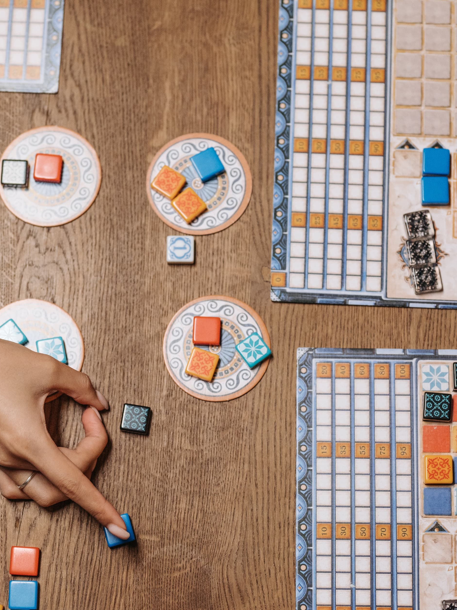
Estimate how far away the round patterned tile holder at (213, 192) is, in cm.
69.6
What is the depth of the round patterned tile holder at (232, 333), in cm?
68.6
